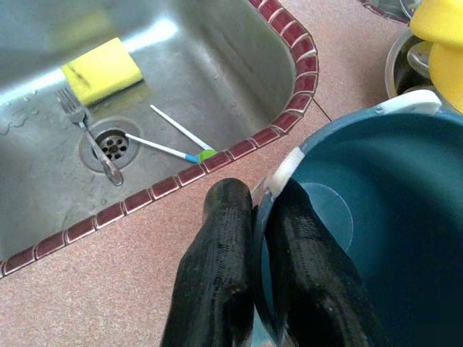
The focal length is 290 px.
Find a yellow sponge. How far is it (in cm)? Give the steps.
Pixel: (105, 70)
Edges: (71, 88), (130, 57)
Size in pixels = sqrt((130 - 71)^2 + (88 - 57)^2) = 67 px
Real size: about 9.0 cm
Depth = focal length * real size / size in pixels = 290 * 9.0 / 67 = 39.0 cm
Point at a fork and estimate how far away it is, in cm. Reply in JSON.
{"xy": [71, 105], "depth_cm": 40.6}
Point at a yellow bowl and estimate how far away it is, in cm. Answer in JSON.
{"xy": [436, 22], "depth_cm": 13.8}
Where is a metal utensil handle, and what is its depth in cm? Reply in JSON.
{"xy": [113, 173], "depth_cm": 37.1}
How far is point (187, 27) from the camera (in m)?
0.42
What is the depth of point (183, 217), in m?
0.18
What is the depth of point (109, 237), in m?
0.17
